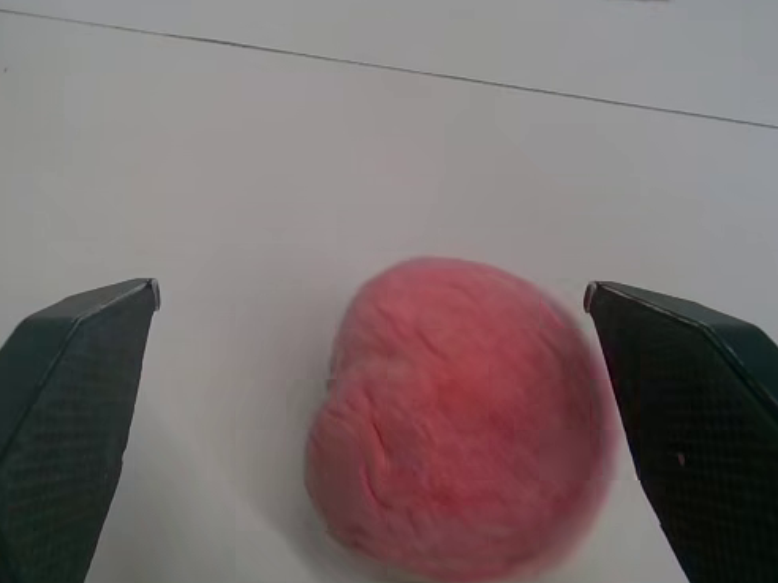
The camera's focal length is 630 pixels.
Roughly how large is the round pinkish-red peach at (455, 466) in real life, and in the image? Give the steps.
Real size ≈ 5.4 cm
Endpoints: (426, 580), (507, 273)
Apparent size = sqrt((507 - 426)^2 + (580 - 273)^2) = 318 px
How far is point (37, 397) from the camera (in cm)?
6.1
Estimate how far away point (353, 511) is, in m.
0.099
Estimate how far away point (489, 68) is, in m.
0.242
